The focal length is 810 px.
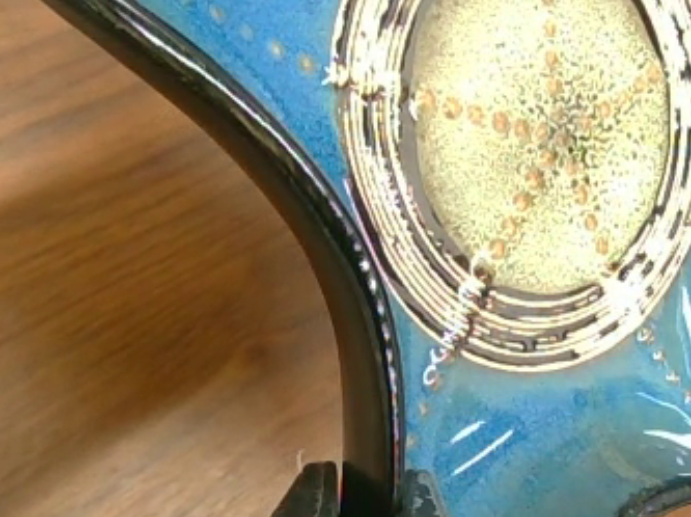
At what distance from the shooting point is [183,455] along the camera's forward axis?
25.4 cm

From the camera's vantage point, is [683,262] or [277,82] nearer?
[277,82]

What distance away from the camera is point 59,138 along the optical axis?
0.255 m

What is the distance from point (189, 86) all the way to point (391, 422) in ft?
0.176

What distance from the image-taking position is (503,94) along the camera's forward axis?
162 millimetres

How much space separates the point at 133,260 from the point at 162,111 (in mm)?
50

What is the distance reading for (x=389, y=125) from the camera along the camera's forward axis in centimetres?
14.7

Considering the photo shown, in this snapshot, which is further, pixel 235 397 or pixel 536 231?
pixel 235 397

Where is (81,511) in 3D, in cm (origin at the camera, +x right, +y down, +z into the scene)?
(-7.7, 7.4, 23.6)

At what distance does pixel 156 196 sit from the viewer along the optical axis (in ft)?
0.873

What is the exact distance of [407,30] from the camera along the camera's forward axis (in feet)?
0.494

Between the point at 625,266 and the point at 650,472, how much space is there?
0.045 m

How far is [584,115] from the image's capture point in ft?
0.559

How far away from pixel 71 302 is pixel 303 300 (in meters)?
0.077

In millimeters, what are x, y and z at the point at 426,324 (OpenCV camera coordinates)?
(15, 12, 147)

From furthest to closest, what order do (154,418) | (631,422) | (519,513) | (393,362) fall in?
(154,418), (631,422), (519,513), (393,362)

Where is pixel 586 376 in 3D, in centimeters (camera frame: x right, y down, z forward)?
(5.1, 2.5, 16.7)

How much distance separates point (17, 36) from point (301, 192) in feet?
0.582

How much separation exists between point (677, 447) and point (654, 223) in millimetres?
50

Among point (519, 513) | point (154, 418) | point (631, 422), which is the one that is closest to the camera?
point (519, 513)

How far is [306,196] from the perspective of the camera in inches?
4.42

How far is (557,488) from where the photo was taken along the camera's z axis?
0.151 m

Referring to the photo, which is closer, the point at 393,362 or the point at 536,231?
the point at 393,362
